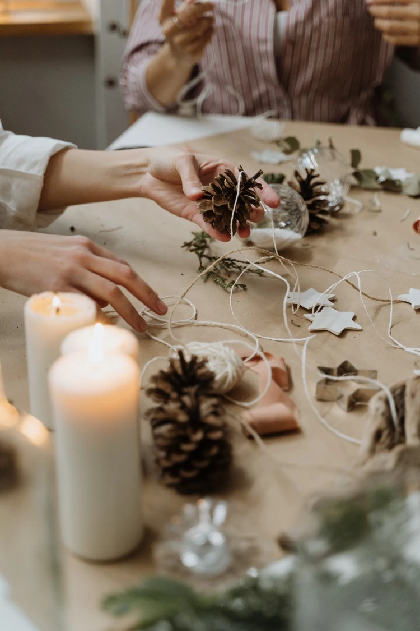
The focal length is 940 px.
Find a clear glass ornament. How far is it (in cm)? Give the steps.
Pixel: (209, 546)
Edges: (158, 542), (274, 551)
Apparent size = √((274 - 158)² + (551 - 542)²) = 116 px
Real size ≈ 8.0 cm
Distance from the camera = focal length · real size / apparent size = 940 · 8.0 / 116 = 64.8 cm
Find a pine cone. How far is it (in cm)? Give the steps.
Pixel: (188, 427)
Edges: (180, 351), (198, 493)
Apparent size = √((198 - 180)² + (493 - 351)²) = 143 px
Real size ≈ 10.7 cm
Distance from the camera = focal length · real size / apparent size = 940 · 10.7 / 143 = 70.3 cm
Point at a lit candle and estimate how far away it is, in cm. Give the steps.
Pixel: (98, 451)
Edges: (94, 328), (102, 561)
Apparent size = √((102 - 94)² + (561 - 328)²) = 233 px
Real size ≈ 15.6 cm
Distance from the camera = focal length · real size / apparent size = 940 · 15.6 / 233 = 62.9 cm
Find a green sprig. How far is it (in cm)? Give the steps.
Pixel: (221, 266)
Edges: (187, 241), (247, 287)
Apparent size = √((247 - 187)² + (287 - 241)²) = 76 px
Real size ≈ 8.4 cm
Distance from the camera = focal length · real size / apparent size = 940 · 8.4 / 76 = 103.9 cm
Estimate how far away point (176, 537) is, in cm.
65.1
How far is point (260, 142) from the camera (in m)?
1.450
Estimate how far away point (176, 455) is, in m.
0.694
